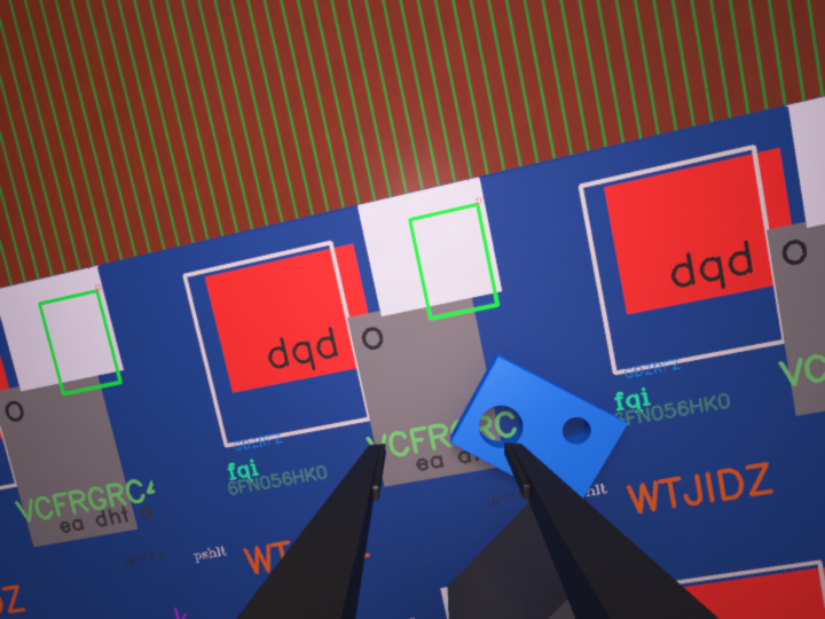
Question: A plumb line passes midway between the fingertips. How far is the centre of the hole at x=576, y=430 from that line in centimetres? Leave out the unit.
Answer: 8

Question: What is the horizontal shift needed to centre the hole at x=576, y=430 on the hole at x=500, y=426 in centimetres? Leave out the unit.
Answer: 4

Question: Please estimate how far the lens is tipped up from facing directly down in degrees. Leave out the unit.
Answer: 5

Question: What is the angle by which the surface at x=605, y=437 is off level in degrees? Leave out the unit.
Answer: 0

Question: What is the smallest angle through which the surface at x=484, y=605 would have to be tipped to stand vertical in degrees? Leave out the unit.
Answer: 0

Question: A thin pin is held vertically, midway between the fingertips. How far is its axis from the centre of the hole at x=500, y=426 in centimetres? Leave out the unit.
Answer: 4

